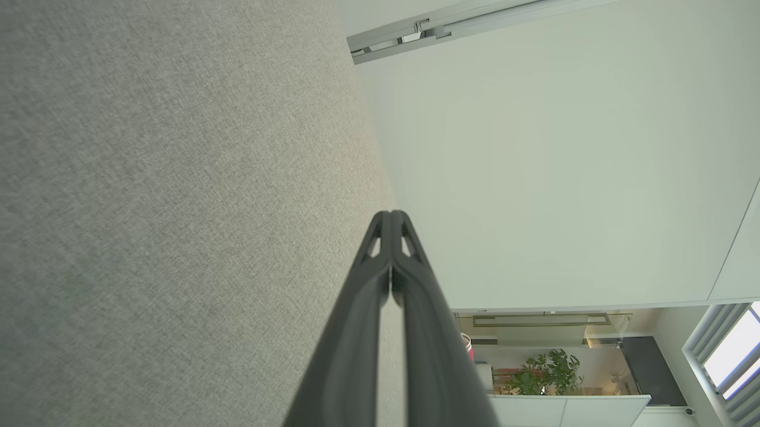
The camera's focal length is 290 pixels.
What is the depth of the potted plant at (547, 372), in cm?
324.8
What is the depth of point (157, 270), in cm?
13.1
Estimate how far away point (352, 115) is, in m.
0.342
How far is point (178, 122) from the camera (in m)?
0.141
